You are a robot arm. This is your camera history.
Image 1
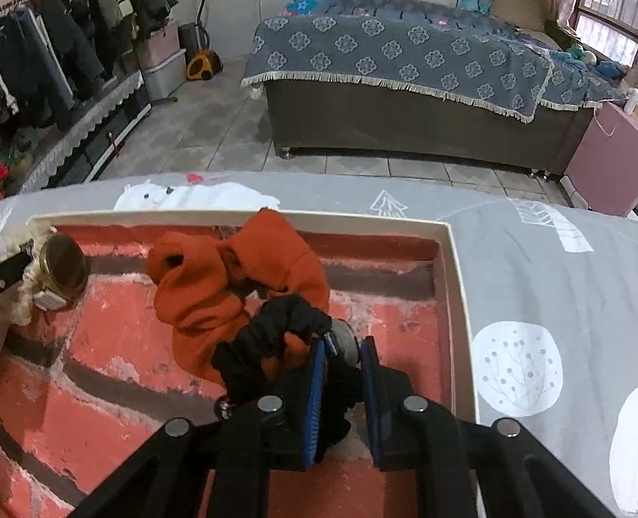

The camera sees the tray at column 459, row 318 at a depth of 12 cm.
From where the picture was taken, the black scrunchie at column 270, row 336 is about 11 cm away.
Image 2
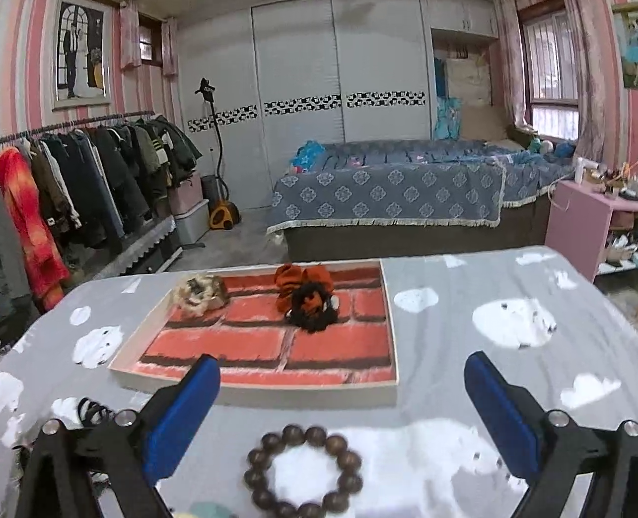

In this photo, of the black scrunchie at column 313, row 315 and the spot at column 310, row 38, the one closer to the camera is the black scrunchie at column 313, row 315.
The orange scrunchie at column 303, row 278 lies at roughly 42 cm from the camera.
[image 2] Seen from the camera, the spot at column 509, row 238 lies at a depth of 162 cm.
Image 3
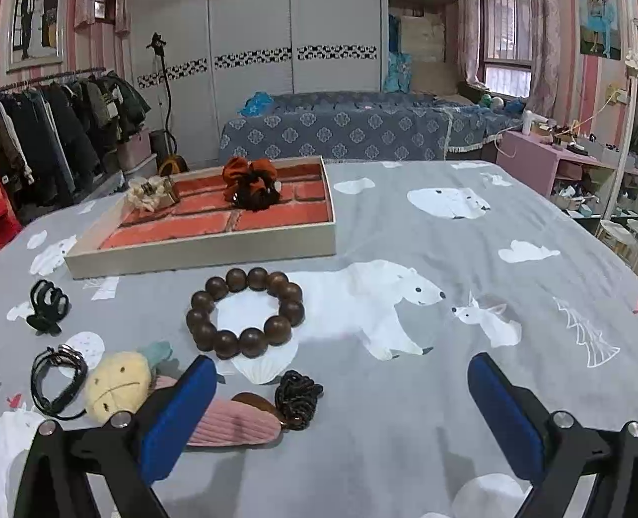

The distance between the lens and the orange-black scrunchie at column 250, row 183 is 41 cm.
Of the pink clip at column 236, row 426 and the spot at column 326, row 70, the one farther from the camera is the spot at column 326, row 70.
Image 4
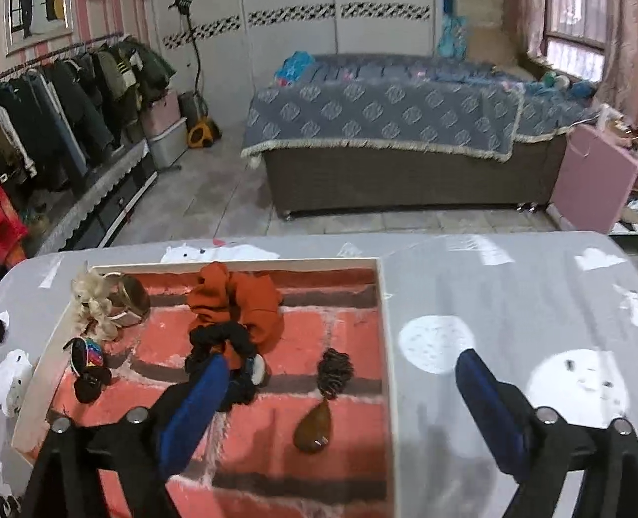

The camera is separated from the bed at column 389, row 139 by 130 cm.
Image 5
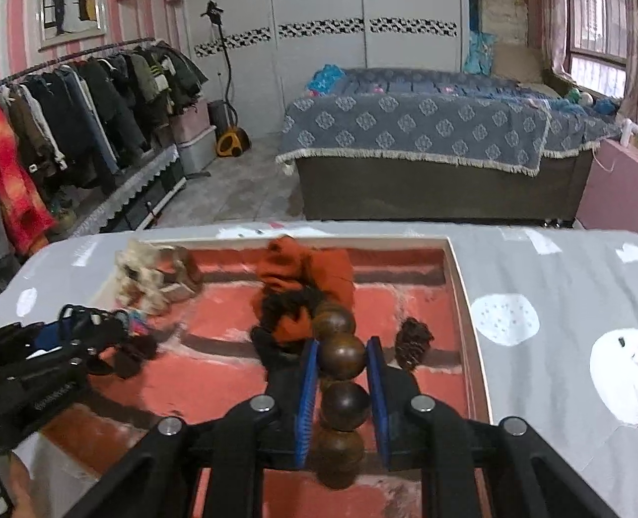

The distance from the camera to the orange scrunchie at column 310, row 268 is 23 cm.
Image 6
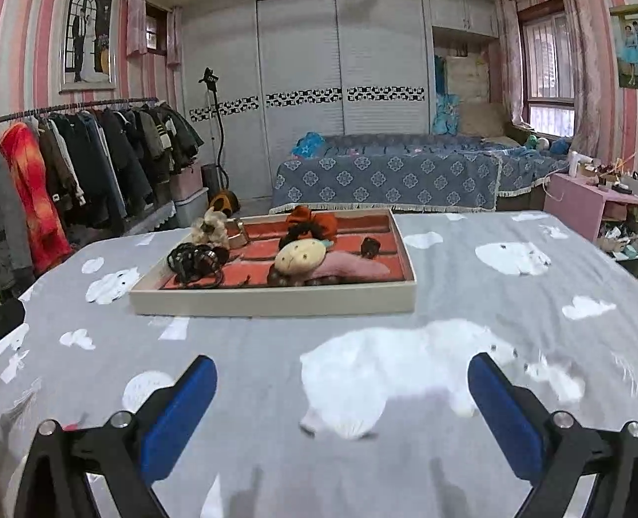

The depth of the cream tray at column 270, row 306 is 30 cm.
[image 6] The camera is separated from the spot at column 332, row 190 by 162 cm.
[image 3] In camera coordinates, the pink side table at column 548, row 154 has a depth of 122 cm.
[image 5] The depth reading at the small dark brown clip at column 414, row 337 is 19 cm.
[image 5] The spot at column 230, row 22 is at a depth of 247 cm.
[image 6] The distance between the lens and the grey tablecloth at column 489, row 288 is 30 cm.
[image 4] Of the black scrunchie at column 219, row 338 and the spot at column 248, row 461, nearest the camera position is the spot at column 248, row 461.
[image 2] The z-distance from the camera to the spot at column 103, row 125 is 161 cm.
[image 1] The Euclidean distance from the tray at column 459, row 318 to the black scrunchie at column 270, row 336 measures 8 cm.
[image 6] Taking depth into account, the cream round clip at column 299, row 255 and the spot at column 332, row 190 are 134 cm apart.
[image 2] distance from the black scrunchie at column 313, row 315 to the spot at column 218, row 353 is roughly 13 cm
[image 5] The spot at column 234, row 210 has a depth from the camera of 199 cm.
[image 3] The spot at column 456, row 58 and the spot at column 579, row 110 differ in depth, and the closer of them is the spot at column 579, row 110.
